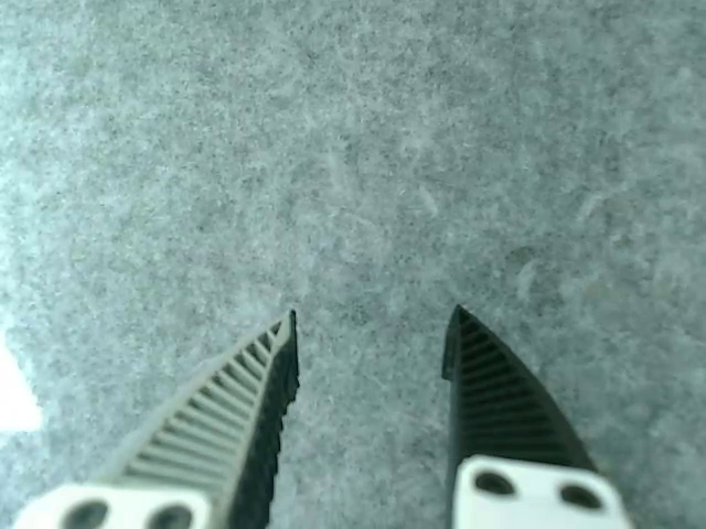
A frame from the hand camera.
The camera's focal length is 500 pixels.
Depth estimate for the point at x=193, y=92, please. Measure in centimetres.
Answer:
16.5 cm
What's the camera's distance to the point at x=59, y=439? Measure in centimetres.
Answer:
15.5 cm
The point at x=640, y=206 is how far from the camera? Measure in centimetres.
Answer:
15.4 cm
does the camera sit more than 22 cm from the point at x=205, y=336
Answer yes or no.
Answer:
No
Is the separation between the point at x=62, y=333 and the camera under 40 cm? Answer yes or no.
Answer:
Yes
